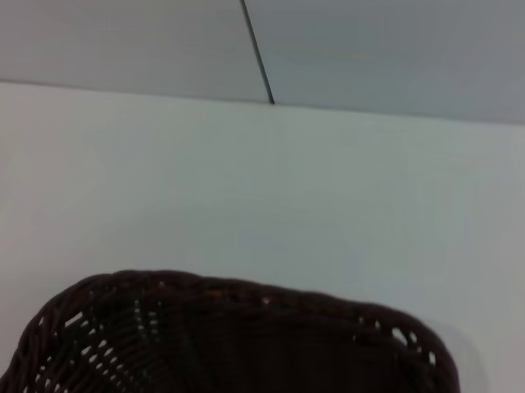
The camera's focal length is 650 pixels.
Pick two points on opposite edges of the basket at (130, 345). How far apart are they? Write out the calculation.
True size ≈ 19.7 cm
Edge pixels: (18, 345), (444, 345)
Apparent size = 444 − 18 = 426 px
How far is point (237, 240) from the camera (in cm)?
44.8
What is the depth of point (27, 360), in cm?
30.5
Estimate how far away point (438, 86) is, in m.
0.46
